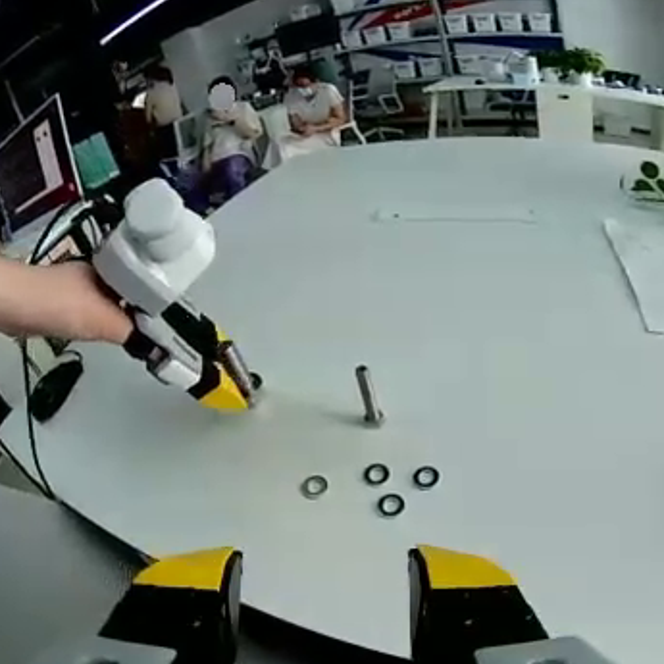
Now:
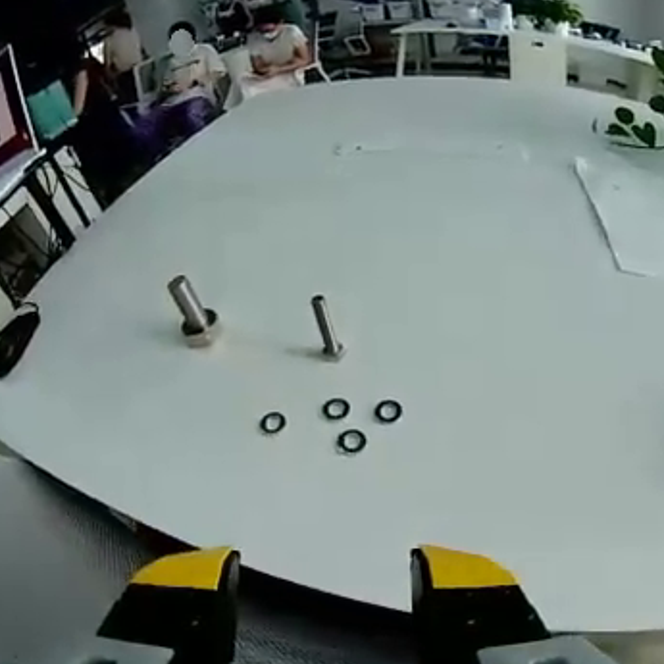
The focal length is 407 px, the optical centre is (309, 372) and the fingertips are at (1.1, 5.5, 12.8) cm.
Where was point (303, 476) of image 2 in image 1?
[342, 539]
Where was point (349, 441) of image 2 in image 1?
[388, 505]
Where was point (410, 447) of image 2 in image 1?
[447, 510]
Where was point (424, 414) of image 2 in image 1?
[460, 478]
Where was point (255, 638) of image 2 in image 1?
out of view
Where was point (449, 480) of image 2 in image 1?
[482, 541]
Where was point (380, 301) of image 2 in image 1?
[419, 369]
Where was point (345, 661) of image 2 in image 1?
out of view
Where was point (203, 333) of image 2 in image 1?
[248, 397]
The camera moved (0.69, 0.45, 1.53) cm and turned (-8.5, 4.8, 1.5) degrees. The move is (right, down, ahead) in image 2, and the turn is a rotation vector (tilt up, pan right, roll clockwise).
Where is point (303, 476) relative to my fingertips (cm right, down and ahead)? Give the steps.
Match in image 1: (342, 539)
Lens distortion: small
Without the rotation = (342, 539) rotated by (8.5, -4.8, -1.5) degrees = (310, 471)
Shift in x = 310 - 303 = 7 px, too small to triangulate
Depth by eye ~ 26.5 cm
Right of the camera ~ -0.5 cm
Down from the camera ~ 6.9 cm
From the fingertips = (right, down, depth) - fingertips = (-0.5, 6.9, 26.5) - (1.1, 5.5, 12.8) = (-1.6, 1.4, 13.7) cm
If I closed now, would that point be between the fingertips? no
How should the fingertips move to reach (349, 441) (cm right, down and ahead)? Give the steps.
Match in image 1: (388, 505)
Lens distortion: small
Without the rotation = (388, 505) rotated by (8.5, -4.8, -1.5) degrees = (353, 438)
Shift in x = 353 - 349 = 4 px, too small to triangulate
Depth by eye ~ 27.3 cm
Right of the camera = (x - centre x) * depth / focal length = (349 - 309) * 27.3 / 407 = 2.7 cm
Down from the camera = (y - centre y) * depth / focal length = (441 - 372) * 27.3 / 407 = 4.6 cm
From the fingertips = (right, down, depth) - fingertips = (2.7, 4.6, 27.3) - (1.1, 5.5, 12.8) = (1.6, -0.9, 14.5) cm
If I closed now, would that point be between the fingertips? no
